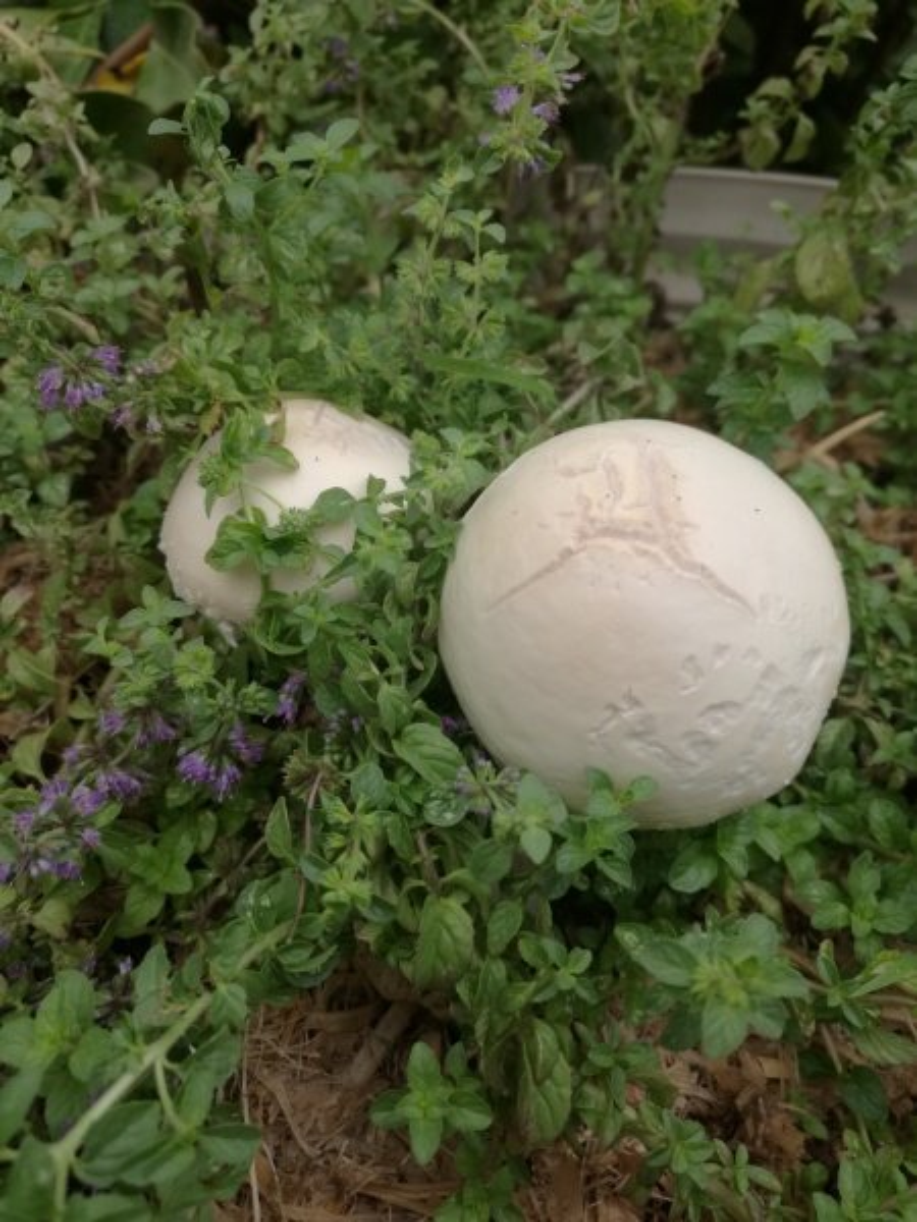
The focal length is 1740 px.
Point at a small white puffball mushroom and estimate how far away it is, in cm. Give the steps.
Pixel: (644, 620)
Edges: (465, 518), (820, 721)
Apparent span = √((820 − 465)² + (721 − 518)²) = 409 px
Actual span ≈ 9.4 cm
Distance from the camera = focal length × actual span ÷ apparent span = 1740 × 9.4 ÷ 409 = 40.0 cm
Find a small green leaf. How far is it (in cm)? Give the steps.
Pixel: (543, 1086)
Edges: (541, 1145), (543, 1021)
Apparent span = √((543 − 541)² + (1145 − 1021)²) = 124 px
Actual span ≈ 2.8 cm
Distance from the camera = focal length × actual span ÷ apparent span = 1740 × 2.8 ÷ 124 = 39.3 cm
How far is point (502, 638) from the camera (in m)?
0.40
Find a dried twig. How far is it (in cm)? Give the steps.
Pixel: (378, 1045)
Edges: (347, 1088), (408, 1003)
Apparent span = √((408 − 347)² + (1088 − 1003)²) = 105 px
Actual span ≈ 2.7 cm
Distance from the camera = focal length × actual span ÷ apparent span = 1740 × 2.7 ÷ 105 = 44.7 cm
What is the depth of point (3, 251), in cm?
42.3
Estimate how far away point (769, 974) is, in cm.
36.5
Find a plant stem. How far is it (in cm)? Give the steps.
Pixel: (141, 1070)
Edges: (51, 1220), (286, 921)
Apparent span = √((286 − 51)² + (1220 − 921)²) = 380 px
Actual span ≈ 7.5 cm
Distance from the camera = focal length × actual span ÷ apparent span = 1740 × 7.5 ÷ 380 = 34.3 cm
